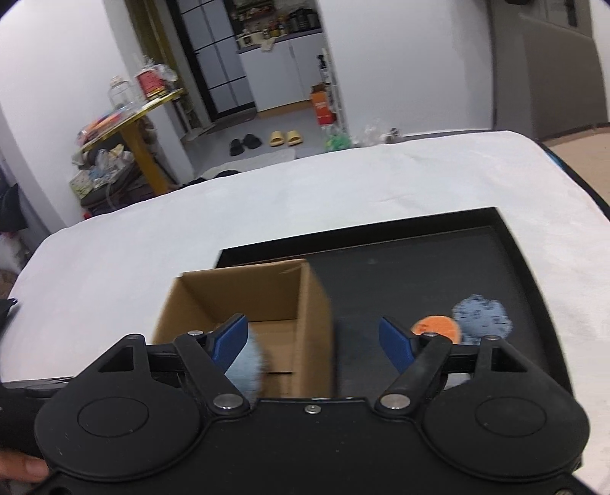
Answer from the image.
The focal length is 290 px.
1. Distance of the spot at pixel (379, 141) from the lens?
135.5 cm
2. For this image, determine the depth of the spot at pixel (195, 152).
233.5 cm
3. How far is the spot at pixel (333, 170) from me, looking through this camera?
57.2 cm
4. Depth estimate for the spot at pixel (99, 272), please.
53.7 cm
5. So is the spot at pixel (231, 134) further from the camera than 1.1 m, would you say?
yes
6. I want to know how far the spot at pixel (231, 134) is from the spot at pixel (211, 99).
88.3 cm
